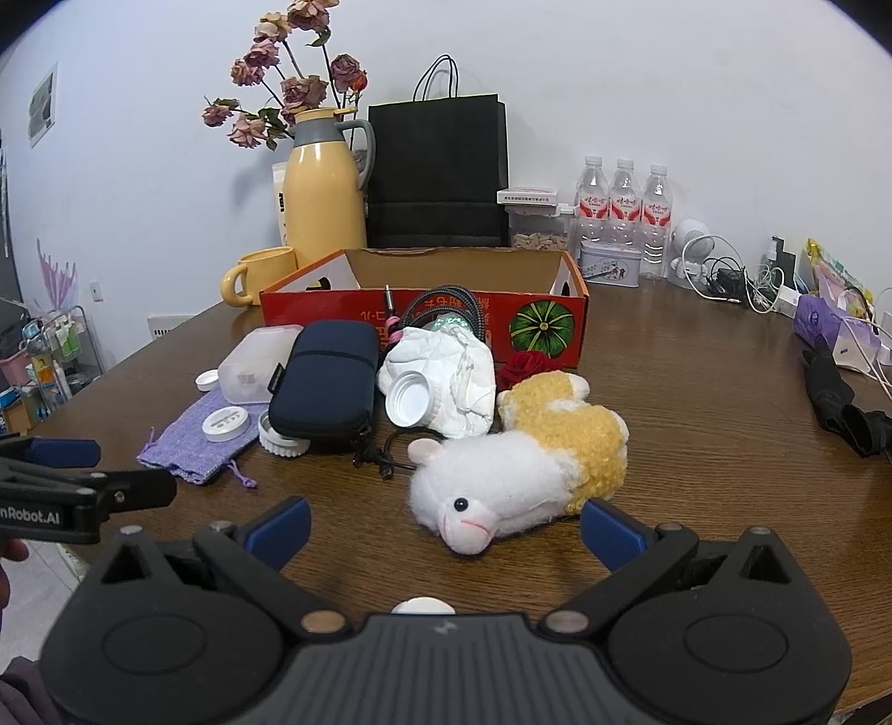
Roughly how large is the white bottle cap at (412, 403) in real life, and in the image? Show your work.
Physical size ≈ 4.2 cm
Endpoints: (412, 371), (412, 426)
Apparent size = 426 - 371 = 55 px
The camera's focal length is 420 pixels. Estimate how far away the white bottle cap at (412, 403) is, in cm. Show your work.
Distance = focal length × physical size / apparent size = 420 × 4.2 / 55 = 32.1 cm
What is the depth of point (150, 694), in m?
0.032
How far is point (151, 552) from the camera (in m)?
0.065
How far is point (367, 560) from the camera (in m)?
0.204
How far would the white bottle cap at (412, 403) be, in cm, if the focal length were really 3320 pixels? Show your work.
Distance = focal length × physical size / apparent size = 3320 × 4.2 / 55 = 253.5 cm
